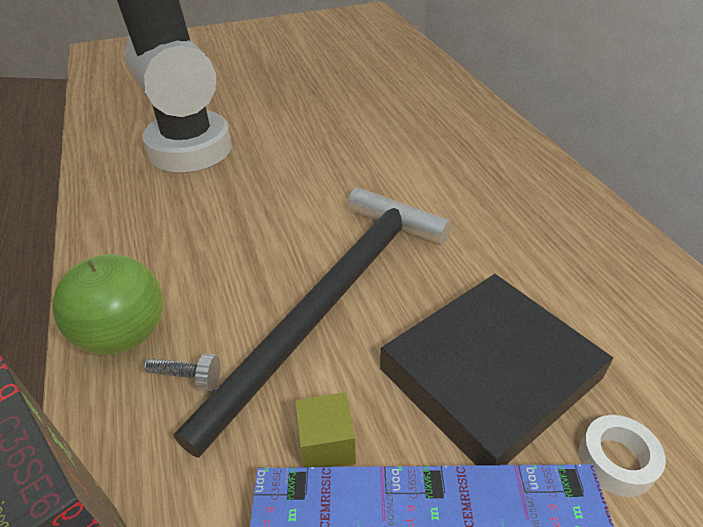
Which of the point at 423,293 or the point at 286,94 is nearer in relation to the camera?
the point at 423,293

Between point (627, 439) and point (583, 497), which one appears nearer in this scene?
point (583, 497)

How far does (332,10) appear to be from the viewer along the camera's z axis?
3.510 ft

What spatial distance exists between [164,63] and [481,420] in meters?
0.472

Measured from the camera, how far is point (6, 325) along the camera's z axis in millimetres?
1692

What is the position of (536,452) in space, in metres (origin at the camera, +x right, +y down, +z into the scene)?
(0.133, 0.136, 0.391)

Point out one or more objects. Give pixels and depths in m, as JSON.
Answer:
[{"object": "box", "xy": [493, 370], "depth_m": 0.407}, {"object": "hammer", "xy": [308, 314], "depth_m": 0.459}, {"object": "cube", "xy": [326, 431], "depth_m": 0.365}, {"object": "bolt", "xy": [199, 371], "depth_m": 0.415}]

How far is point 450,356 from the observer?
1.370 feet

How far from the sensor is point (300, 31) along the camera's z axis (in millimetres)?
992

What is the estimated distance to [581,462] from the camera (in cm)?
38.4

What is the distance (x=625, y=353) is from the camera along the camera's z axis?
17.84 inches

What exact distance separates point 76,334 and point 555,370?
36.5cm

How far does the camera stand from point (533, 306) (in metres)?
0.453

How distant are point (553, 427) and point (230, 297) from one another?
297 millimetres

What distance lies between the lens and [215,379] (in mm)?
433

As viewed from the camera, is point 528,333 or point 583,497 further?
point 528,333

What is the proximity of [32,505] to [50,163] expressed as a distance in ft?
8.301

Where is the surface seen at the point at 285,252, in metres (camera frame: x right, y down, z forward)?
(-0.068, -0.011, 0.552)
